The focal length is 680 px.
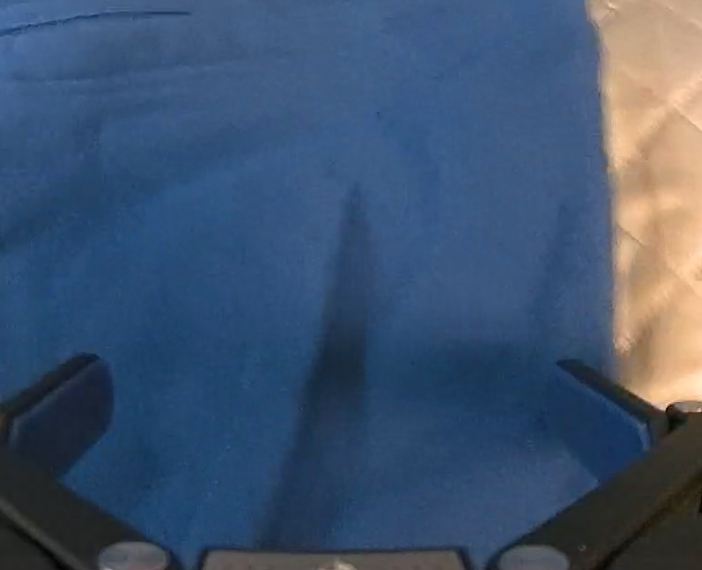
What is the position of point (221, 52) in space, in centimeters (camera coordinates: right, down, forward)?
(-4.4, -7.9, 22.1)

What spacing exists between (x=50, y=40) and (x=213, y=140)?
9.2 centimetres

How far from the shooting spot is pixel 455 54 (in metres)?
0.196

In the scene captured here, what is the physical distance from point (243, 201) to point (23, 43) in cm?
12.8

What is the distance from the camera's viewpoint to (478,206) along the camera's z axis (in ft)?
0.599

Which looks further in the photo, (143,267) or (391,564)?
(143,267)

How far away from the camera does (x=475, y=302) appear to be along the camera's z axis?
176mm

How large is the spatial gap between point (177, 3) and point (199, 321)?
121 millimetres

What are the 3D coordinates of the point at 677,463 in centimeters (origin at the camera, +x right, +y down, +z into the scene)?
(3.9, 2.2, 7.3)

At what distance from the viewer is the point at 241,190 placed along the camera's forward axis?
7.99 inches

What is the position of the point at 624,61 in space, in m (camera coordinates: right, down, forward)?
(0.096, -0.076, 0.216)

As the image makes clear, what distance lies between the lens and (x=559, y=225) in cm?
17.5

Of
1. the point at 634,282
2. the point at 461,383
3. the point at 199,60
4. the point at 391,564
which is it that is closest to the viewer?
the point at 391,564

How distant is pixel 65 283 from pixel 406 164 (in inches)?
4.51

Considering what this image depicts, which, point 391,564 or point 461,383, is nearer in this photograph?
point 391,564

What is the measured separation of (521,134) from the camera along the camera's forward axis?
0.183 meters

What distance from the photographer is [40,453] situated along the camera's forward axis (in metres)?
0.094

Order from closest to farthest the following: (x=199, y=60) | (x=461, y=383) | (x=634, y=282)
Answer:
(x=461, y=383)
(x=634, y=282)
(x=199, y=60)

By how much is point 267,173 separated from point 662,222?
0.405ft

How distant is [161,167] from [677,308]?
0.550 ft

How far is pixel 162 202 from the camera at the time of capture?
0.210 meters

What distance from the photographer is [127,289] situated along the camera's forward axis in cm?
20.3

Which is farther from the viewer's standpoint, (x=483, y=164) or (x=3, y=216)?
(x=3, y=216)
